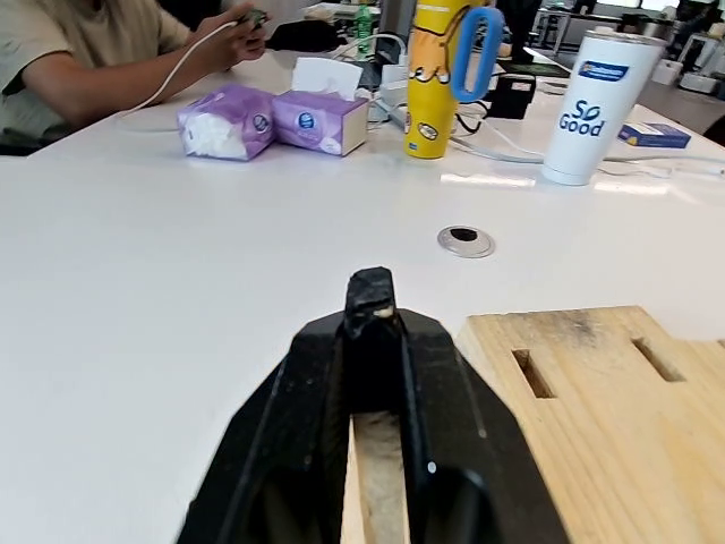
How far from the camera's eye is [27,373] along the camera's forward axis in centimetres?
21.2

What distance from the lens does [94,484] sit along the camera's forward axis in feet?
0.553

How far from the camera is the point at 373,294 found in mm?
85

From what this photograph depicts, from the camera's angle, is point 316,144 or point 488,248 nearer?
point 488,248

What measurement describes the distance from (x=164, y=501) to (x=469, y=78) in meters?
0.540

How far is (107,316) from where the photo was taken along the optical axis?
0.252 meters

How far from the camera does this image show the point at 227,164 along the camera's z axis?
0.475 m

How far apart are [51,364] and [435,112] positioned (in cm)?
50.7

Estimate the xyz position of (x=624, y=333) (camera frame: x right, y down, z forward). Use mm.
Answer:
(172, 25, 232)

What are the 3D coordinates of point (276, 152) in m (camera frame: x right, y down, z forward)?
(-0.142, -0.220, 0.523)

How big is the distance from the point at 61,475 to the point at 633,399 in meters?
0.307

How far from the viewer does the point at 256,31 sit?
2.380ft

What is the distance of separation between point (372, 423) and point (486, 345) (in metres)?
0.152

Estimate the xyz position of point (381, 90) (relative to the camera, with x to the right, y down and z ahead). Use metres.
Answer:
(0.021, -0.390, 0.650)

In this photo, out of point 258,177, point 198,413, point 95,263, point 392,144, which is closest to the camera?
point 198,413

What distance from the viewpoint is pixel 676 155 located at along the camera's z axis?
583 mm

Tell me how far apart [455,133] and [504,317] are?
0.506 m

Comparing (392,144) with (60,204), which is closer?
(60,204)

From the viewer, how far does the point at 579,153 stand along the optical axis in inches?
17.78

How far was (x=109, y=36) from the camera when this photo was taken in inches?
30.45

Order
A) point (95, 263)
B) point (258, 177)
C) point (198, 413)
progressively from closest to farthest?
point (198, 413) < point (95, 263) < point (258, 177)

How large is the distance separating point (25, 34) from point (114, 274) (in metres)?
0.635
